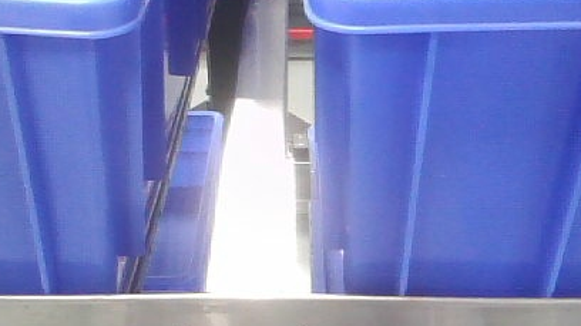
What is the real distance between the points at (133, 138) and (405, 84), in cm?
12.7
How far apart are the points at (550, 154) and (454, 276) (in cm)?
7.4
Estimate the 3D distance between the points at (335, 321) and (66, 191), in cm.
13.5
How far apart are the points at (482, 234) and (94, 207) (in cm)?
17.2
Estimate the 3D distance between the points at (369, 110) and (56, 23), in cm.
12.2
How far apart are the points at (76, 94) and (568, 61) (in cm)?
19.1
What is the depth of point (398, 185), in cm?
30.0
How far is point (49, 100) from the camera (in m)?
0.28
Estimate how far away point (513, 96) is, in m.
0.28
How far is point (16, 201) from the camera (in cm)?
31.1
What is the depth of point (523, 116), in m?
0.28
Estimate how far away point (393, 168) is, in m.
0.29
